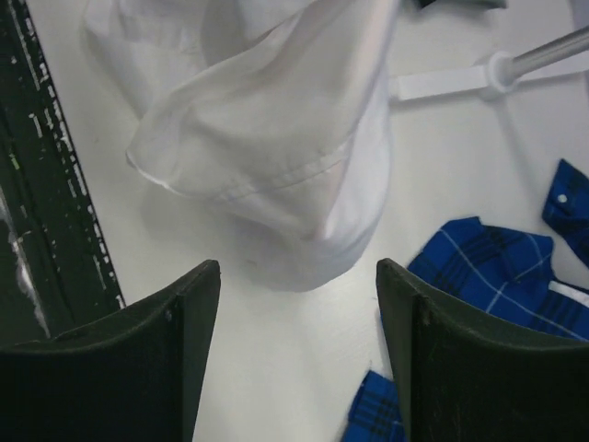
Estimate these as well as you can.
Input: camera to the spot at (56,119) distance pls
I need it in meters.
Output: Looks like 0.313 m.
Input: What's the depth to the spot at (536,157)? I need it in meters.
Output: The camera is 0.515 m from the spot at (536,157).
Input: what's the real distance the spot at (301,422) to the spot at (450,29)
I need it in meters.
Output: Approximately 0.511 m.
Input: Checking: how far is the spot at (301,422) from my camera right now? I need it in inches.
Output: Somewhere near 15.3 in.
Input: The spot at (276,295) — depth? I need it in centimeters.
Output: Somewhere near 38.0 cm.
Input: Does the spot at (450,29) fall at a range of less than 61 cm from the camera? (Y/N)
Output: Y
